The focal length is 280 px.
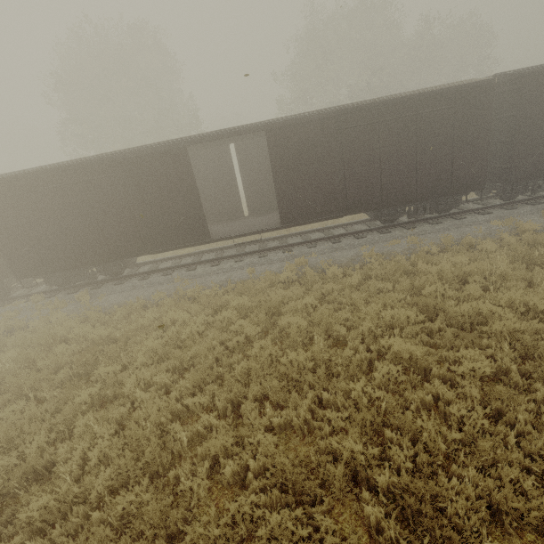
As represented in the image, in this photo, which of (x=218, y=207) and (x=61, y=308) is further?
(x=218, y=207)

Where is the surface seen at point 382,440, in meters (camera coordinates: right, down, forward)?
(1.76, 2.69, 4.59)

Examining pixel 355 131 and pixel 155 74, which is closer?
pixel 355 131

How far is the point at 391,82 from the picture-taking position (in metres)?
27.8

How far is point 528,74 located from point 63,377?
17.1m

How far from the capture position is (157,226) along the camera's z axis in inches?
421

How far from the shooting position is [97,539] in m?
3.38

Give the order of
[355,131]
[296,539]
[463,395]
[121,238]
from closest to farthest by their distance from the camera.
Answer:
[296,539] < [463,395] < [355,131] < [121,238]

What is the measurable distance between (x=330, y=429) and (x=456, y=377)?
7.62 ft

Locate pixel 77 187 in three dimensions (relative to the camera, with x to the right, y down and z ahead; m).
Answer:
(-6.93, -3.01, 10.04)

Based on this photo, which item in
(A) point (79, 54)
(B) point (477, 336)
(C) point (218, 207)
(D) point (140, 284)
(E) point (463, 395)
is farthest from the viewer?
(A) point (79, 54)

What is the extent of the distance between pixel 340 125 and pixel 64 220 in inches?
415

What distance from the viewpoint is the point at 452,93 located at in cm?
976

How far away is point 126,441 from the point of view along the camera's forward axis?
4852mm

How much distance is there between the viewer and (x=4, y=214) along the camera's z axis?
10.2 meters

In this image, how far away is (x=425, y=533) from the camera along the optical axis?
10.5ft

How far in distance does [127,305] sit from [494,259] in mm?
12256

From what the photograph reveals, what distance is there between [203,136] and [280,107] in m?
22.3

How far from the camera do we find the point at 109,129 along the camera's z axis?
27289 millimetres

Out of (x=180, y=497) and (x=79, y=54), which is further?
(x=79, y=54)

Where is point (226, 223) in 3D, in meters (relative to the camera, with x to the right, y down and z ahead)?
(-2.18, -2.33, 13.54)

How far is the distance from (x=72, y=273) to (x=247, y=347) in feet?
28.9

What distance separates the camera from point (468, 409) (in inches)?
165
